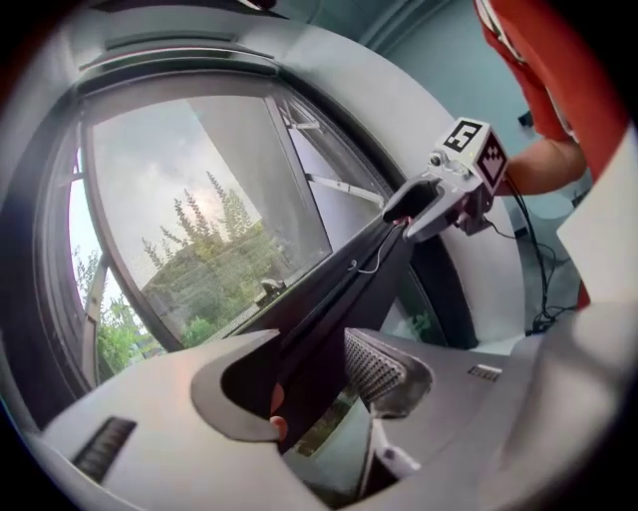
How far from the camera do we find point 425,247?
0.451 metres

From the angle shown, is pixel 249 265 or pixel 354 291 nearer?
pixel 354 291

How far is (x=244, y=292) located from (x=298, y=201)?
1.378 feet

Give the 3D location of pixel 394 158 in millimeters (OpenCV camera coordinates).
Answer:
(242, -305, 398)

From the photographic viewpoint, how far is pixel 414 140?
1.116 ft

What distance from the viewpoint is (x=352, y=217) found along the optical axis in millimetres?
601

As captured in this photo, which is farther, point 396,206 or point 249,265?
point 249,265

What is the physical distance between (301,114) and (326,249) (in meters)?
0.559

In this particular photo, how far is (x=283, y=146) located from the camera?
0.532m

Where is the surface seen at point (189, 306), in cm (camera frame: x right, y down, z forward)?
(-36.5, 14.9, 34.6)

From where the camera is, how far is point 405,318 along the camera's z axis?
64.8 centimetres

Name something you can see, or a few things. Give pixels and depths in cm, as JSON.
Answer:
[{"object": "bar", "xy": [339, 290], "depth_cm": 17.3}]

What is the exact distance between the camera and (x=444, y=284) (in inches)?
18.14

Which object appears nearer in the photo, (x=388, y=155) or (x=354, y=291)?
(x=354, y=291)

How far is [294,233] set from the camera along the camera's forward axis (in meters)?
0.666

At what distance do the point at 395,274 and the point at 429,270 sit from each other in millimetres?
339

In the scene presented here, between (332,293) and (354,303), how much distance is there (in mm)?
34

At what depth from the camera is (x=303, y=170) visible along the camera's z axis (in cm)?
55.9
